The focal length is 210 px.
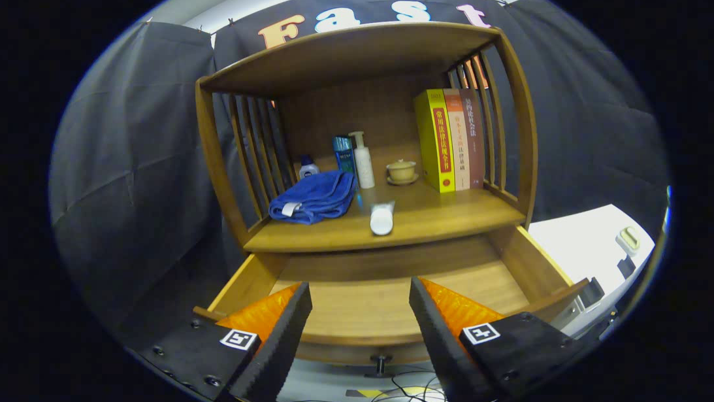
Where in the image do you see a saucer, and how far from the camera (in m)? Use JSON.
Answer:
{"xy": [402, 182], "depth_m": 0.585}

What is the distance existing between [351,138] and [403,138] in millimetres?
153

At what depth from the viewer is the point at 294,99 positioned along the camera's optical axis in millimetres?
586

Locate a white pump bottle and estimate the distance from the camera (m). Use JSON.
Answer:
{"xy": [363, 160], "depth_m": 0.598}

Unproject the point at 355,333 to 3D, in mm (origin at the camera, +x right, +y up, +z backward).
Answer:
(-3, -249, -287)

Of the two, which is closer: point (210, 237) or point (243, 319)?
point (243, 319)

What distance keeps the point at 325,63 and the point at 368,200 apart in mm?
375

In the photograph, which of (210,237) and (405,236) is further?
(210,237)

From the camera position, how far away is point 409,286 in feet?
1.214

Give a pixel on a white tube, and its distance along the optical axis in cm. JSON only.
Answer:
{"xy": [383, 217], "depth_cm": 34.6}

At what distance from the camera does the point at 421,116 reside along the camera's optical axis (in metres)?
0.508

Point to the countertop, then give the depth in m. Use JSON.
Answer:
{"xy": [444, 217], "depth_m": 0.367}

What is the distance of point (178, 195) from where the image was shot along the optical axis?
0.525 meters

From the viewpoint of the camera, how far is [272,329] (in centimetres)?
8.1

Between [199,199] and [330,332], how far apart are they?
0.673 meters

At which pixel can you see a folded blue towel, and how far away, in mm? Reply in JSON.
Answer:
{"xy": [313, 197], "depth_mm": 447}

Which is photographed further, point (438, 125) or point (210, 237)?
point (210, 237)

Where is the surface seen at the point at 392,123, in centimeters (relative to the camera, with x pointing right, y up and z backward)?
(10.5, 26.0, -58.7)

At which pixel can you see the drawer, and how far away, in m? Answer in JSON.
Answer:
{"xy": [366, 302], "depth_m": 0.353}

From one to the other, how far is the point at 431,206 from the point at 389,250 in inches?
6.28

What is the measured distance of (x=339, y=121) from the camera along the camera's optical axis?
0.603 meters

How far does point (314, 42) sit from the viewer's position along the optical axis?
23.9cm

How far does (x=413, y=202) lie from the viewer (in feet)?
1.503
